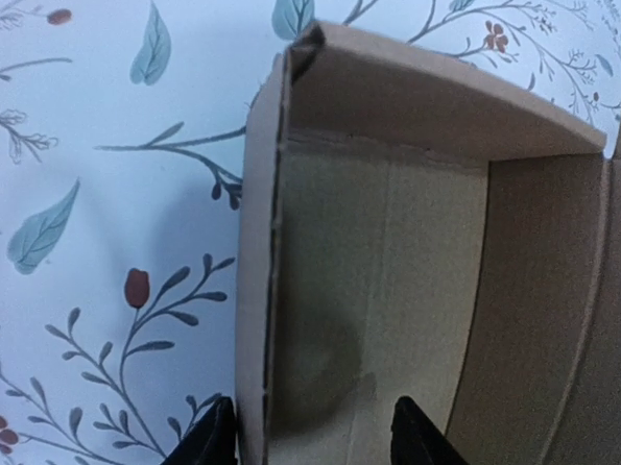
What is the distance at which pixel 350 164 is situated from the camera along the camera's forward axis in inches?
3.94

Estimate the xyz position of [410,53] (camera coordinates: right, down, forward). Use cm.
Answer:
(1.6, -2.9, 5.1)

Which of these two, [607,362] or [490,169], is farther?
[490,169]

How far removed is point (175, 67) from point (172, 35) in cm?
1.0

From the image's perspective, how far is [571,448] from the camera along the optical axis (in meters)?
0.08

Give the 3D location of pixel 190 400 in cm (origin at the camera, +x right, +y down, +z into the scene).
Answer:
(-3.7, 5.2, 9.8)

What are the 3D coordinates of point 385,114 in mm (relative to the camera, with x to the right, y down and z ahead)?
(17, -27, 76)

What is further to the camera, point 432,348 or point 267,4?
point 432,348

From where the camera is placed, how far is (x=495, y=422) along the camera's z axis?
0.11 metres

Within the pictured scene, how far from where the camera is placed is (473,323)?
0.401ft

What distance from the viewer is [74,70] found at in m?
0.08

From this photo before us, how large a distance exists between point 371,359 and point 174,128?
0.09 meters

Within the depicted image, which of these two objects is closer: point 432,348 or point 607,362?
point 607,362

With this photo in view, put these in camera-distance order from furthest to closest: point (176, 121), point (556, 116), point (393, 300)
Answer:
point (393, 300), point (176, 121), point (556, 116)

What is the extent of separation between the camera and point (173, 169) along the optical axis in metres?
0.09

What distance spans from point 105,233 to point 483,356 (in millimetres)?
132

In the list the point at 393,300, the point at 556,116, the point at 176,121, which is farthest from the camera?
the point at 393,300

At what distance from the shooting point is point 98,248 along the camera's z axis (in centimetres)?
8.6

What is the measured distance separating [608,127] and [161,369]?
25.8cm

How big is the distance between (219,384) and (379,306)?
5.5 cm

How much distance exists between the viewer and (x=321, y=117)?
0.08 meters

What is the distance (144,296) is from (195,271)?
0.054 feet

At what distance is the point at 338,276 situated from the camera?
0.338ft
